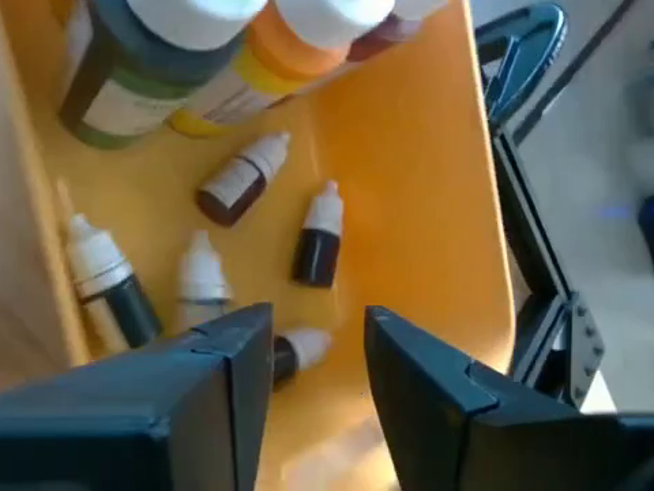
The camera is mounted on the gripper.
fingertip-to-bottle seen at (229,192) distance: 81 mm.
